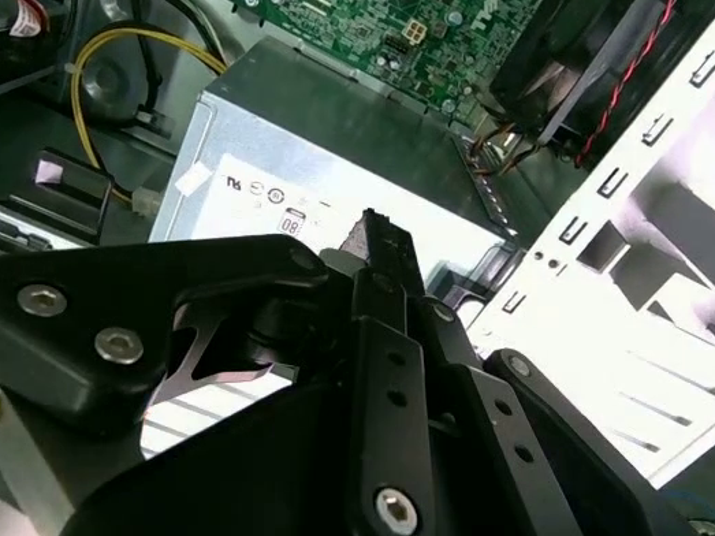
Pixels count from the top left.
measured depth of the surface at 403,492 (centimeters) = 6.5
the surface at 525,270 camera depth (centimeters) = 21.8
camera-to-surface at 358,201 distance (centimeters) = 21.8
the surface at 141,213 distance to camera (centimeters) = 28.7
estimated 3D distance, the surface at 525,270 to the surface at 287,136 (centimeters) = 10.7
sensor-to-surface at 33,300 distance (centimeters) = 7.2
the surface at 141,213 to the surface at 358,201 dist (centimeters) = 13.5
the surface at 539,480 camera distance (centimeters) = 7.6
